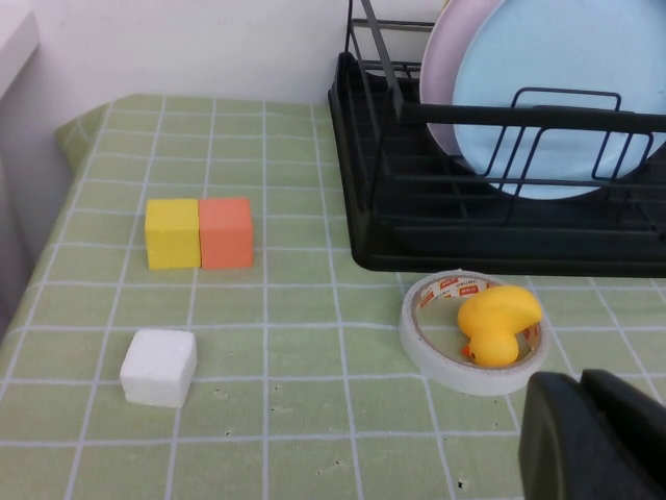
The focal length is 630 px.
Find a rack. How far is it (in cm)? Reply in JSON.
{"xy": [364, 223], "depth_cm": 46.3}
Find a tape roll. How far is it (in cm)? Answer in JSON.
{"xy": [427, 349], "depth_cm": 38.8}
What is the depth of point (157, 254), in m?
0.44
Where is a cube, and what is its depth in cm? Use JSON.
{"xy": [157, 367], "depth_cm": 35.1}
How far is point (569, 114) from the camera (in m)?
0.40
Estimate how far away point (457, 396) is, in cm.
38.5
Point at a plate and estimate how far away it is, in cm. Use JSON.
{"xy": [562, 73], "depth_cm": 49.9}
